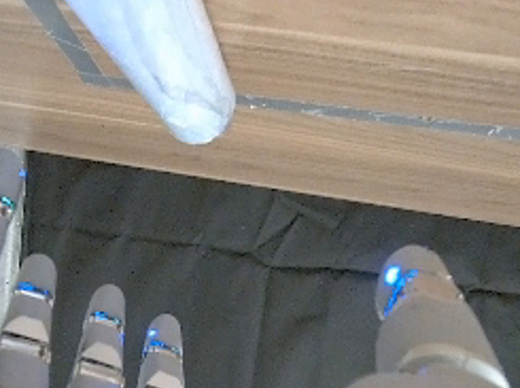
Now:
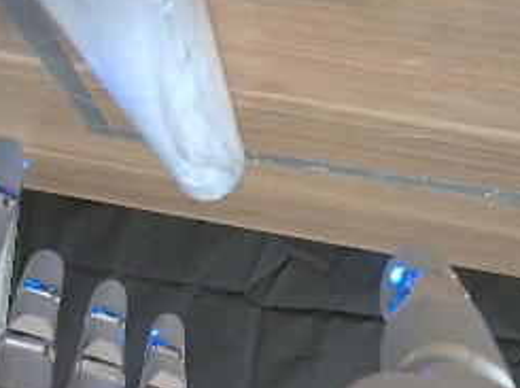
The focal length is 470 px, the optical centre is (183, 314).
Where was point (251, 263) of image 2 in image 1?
[258, 222]
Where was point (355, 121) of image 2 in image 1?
[345, 54]
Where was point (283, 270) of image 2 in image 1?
[290, 228]
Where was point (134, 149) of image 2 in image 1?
[128, 99]
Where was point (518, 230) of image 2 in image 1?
out of view
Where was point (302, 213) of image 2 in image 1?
[304, 164]
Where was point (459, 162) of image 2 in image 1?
[457, 96]
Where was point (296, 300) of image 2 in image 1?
[303, 259]
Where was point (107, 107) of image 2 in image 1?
[97, 52]
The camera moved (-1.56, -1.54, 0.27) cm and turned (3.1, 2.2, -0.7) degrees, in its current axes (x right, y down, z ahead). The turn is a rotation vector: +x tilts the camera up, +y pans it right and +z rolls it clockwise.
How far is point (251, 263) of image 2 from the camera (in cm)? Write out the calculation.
In image 1: (258, 222)
Lens distortion: small, but non-square pixels can throw off triangulation
Depth by eye ≈ 66.7 cm
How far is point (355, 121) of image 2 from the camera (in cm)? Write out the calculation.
In image 1: (345, 54)
Lens distortion: small, but non-square pixels can throw off triangulation
Depth by eye ≈ 25.0 cm
